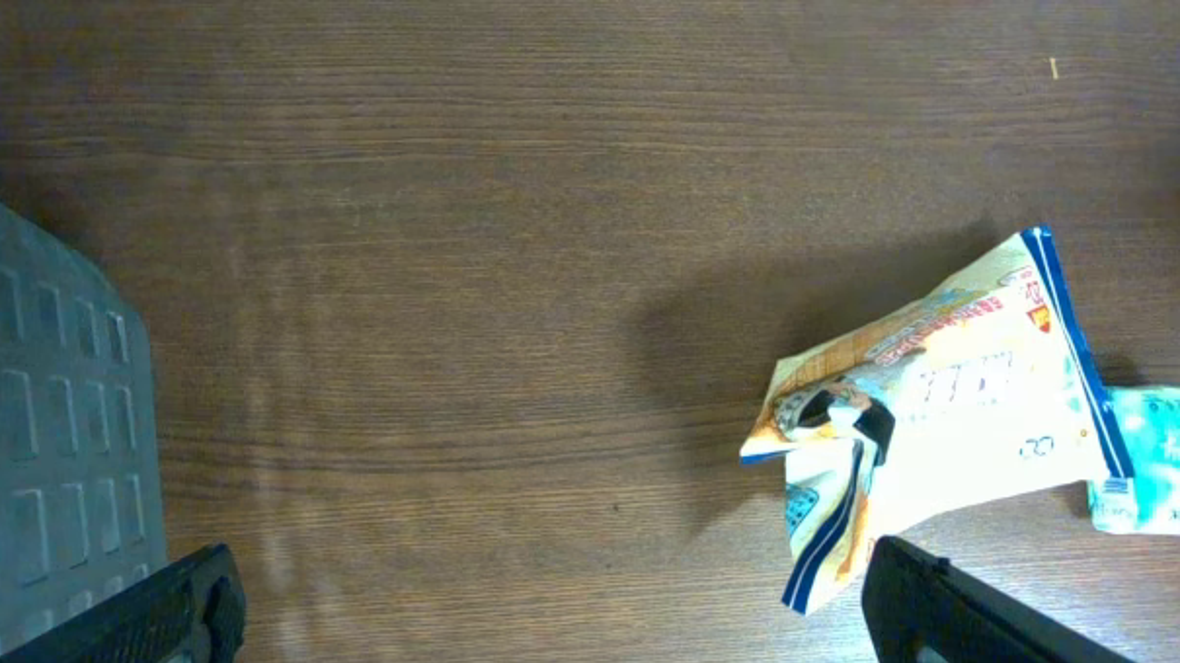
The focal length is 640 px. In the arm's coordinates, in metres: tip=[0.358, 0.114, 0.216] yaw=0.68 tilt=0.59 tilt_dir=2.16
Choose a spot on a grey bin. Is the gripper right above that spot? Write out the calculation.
Grey bin: at (45, 488)
Where the gripper would land: (526, 479)
Gap right in the image ~ -0.165 m
Gap up in the image ~ 0.001 m
Image right, in the arm's axes = (cos(yaw), sin(yaw)) = (cos(0.68), sin(0.68)) = (0.778, 0.629)
Image up, in the arm's axes = (-sin(yaw), cos(yaw)) = (-0.629, 0.778)
Move = gap right * image right + gap up * image up = -0.165 * (0.778, 0.629) + 0.001 * (-0.629, 0.778) = (-0.129, -0.103) m
Target = tip + move = (0.358, 0.114) + (-0.129, -0.103) = (0.229, 0.011) m
Distance to move = sqrt((-0.129)**2 + (-0.103)**2) = 0.165 m
Lined up (within 0.02 m)? 0.165 >= 0.02, so no
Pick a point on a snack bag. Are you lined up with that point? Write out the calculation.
Snack bag: at (935, 416)
Where the gripper would land: (526, 479)
Gap right in the image ~ 0.192 m
Gap up in the image ~ 0.034 m
Image right, in the arm's axes = (cos(yaw), sin(yaw)) = (cos(0.68), sin(0.68)) = (0.778, 0.629)
Image up, in the arm's axes = (-sin(yaw), cos(yaw)) = (-0.629, 0.778)
Move = gap right * image right + gap up * image up = 0.192 * (0.778, 0.629) + 0.034 * (-0.629, 0.778) = (0.128, 0.147) m
Target = tip + move = (0.358, 0.114) + (0.128, 0.147) = (0.486, 0.261) m
Distance to move = sqrt(0.128**2 + 0.147**2) = 0.195 m
Lined up (within 0.02 m)? 0.195 >= 0.02, so no
